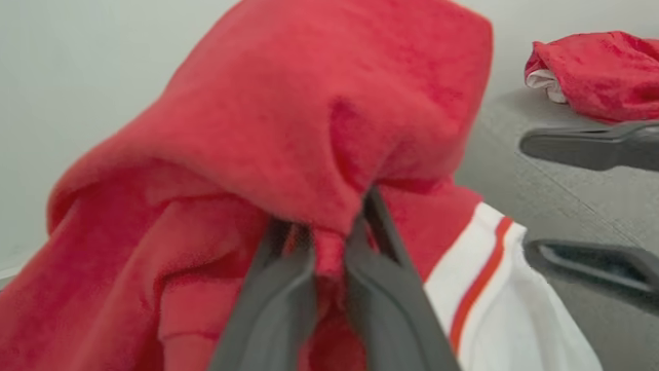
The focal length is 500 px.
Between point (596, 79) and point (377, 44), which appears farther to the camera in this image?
point (596, 79)

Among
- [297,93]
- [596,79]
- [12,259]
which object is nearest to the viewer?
[297,93]

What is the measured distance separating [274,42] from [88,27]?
1.838ft

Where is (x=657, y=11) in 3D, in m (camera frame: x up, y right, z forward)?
(0.384, 0.726, 1.077)

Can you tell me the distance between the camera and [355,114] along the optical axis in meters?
0.097

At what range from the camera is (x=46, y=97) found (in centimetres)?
59.1

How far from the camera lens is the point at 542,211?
1.752ft

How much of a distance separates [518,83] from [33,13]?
0.851 metres

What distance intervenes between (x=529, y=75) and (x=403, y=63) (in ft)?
1.771

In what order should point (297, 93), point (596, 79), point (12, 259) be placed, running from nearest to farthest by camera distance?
1. point (297, 93)
2. point (596, 79)
3. point (12, 259)

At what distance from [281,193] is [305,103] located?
18mm

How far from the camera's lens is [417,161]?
11.1 cm

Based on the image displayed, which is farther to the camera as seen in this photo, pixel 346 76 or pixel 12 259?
pixel 12 259

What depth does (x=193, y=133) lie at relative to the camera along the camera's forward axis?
0.095m

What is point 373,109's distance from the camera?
9.8 centimetres

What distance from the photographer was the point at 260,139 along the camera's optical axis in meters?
0.093

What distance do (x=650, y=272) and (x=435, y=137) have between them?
0.075 metres

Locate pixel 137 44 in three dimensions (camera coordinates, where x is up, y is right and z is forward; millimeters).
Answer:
(176, -239, 605)

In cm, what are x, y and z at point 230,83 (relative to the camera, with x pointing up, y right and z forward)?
(2.0, -2.0, 9.8)

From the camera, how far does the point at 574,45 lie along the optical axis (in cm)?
58.4

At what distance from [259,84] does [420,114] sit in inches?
1.38

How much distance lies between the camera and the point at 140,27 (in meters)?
0.592

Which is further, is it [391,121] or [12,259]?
[12,259]
